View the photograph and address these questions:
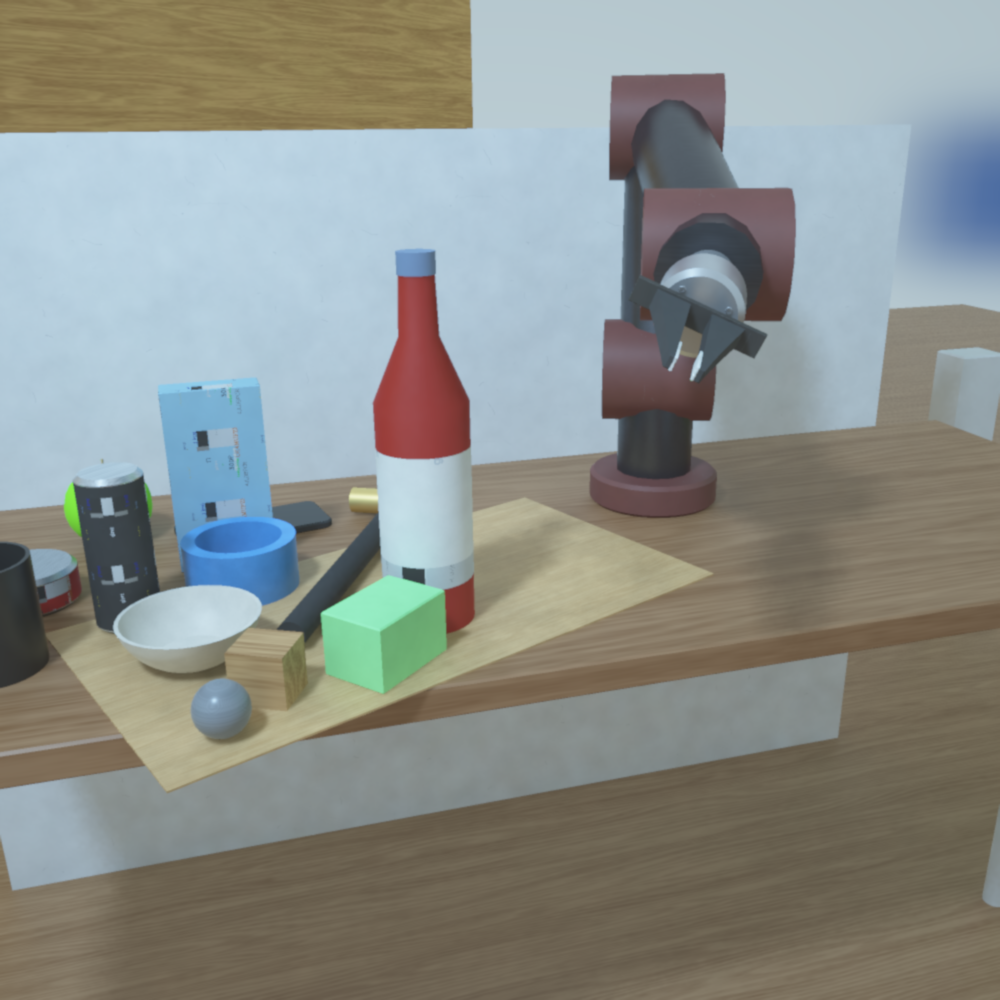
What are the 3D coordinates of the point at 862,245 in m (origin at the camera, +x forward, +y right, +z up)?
(1.451, 0.530, 0.372)

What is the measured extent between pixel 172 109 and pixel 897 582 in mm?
4048

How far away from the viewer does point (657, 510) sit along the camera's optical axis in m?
1.05

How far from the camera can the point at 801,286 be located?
4.742 ft

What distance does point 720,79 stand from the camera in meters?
1.01

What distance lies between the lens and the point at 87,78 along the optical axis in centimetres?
380.9

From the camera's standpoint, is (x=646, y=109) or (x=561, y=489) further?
(x=561, y=489)

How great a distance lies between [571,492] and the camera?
3.724ft

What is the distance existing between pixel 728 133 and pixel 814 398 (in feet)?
1.37

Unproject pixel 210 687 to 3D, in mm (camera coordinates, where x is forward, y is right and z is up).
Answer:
(657, -192, -124)

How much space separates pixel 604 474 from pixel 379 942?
0.71 meters

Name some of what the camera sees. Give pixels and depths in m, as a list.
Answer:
- ball [221, 708]: 0.649 m

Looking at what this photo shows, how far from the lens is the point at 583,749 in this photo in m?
1.61

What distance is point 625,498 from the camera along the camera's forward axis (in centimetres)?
105.4

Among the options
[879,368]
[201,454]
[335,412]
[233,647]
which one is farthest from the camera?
[879,368]

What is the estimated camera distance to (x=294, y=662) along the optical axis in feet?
2.33

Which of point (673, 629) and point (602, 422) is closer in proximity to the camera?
point (673, 629)

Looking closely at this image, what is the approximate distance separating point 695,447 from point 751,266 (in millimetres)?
561
